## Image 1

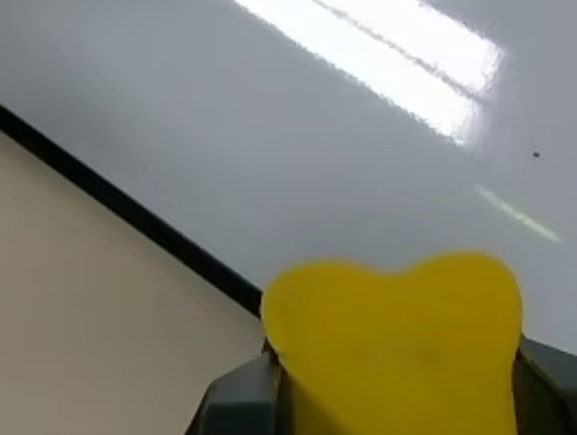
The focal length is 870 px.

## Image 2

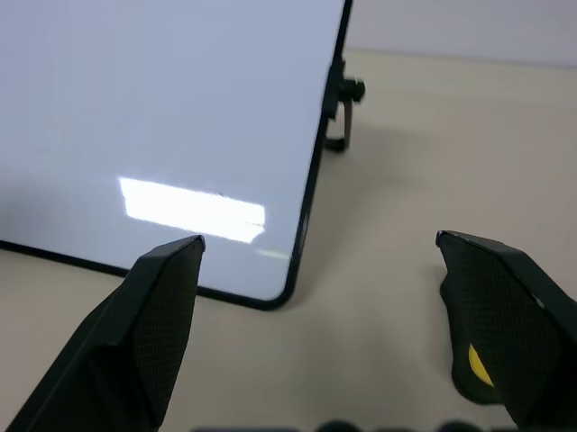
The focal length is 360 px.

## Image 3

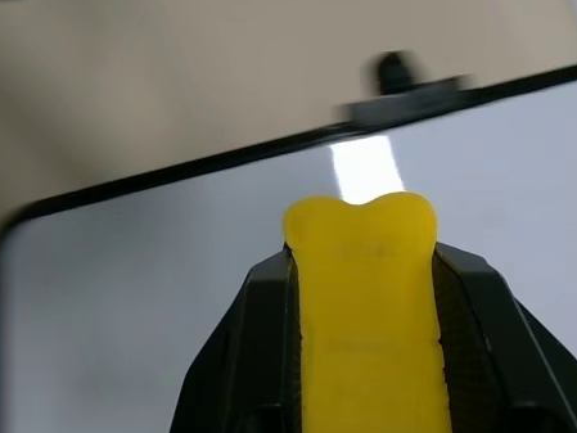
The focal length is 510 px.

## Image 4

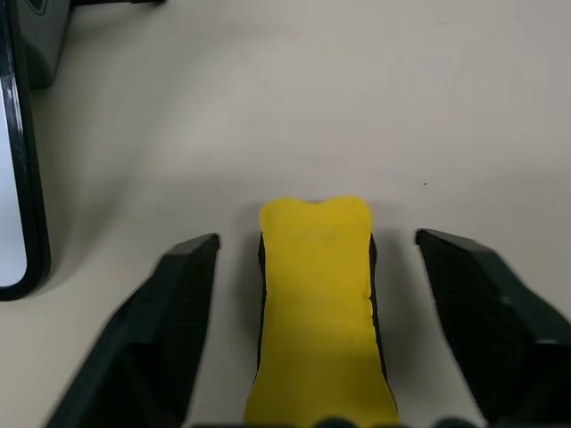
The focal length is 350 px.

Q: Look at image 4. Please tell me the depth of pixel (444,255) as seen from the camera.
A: 88 mm
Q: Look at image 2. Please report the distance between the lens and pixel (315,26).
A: 196 mm
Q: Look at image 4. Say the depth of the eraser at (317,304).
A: 97 mm
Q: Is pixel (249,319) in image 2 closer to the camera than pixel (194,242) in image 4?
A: no
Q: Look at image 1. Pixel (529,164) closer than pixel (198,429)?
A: no
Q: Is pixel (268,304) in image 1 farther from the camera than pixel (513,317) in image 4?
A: yes
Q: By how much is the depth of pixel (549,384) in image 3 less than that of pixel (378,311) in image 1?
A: 34 mm
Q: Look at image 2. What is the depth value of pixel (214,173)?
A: 192 mm
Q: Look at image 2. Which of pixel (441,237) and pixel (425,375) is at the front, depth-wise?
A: pixel (441,237)
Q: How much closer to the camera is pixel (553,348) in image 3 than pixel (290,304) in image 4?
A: 31 mm
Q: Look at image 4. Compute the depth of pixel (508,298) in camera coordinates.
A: 66 mm
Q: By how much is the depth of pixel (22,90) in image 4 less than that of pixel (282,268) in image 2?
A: 83 mm
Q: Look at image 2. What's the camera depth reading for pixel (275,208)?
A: 186 mm
